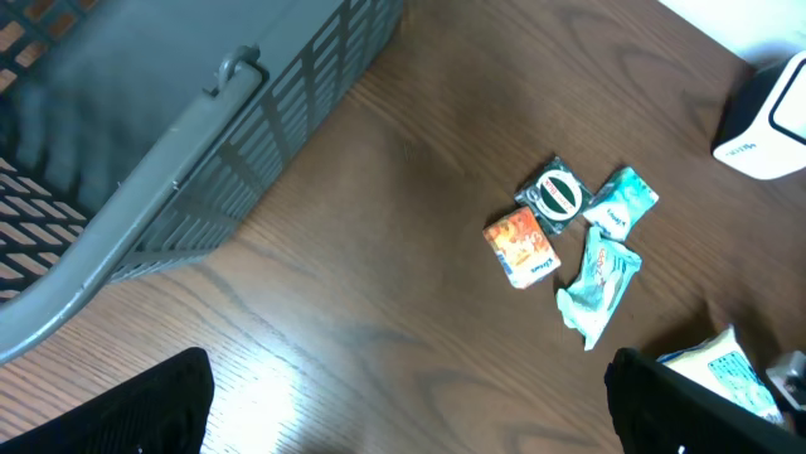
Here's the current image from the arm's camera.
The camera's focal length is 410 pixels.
The basket @ (139, 206): how do the jaws need to move on all three axes to get there (millimeters)? Return JSON. Positive means right and down and forward.
Answer:
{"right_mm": -95, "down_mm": -15, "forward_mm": 63}
Whether the package @ (588, 300) is to the gripper's right. Return JSON.
Answer:
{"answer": true}
Advance the TCP 200 millimeters along its approach direction: would it remain short of the package @ (588, 300)? Return JSON.
Answer:
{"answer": true}
